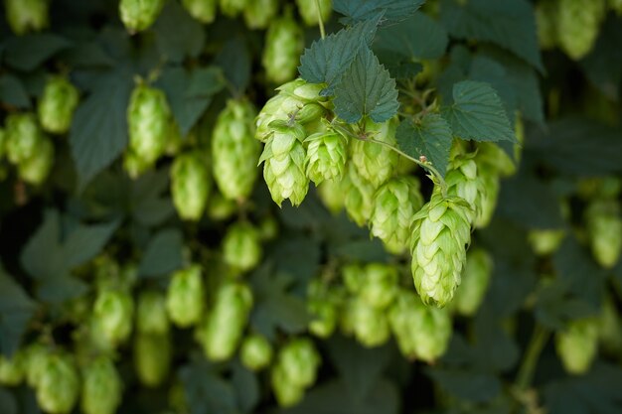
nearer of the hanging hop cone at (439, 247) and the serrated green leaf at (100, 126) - The hanging hop cone.
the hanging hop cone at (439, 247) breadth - 24 mm.
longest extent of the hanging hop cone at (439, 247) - 46 mm.
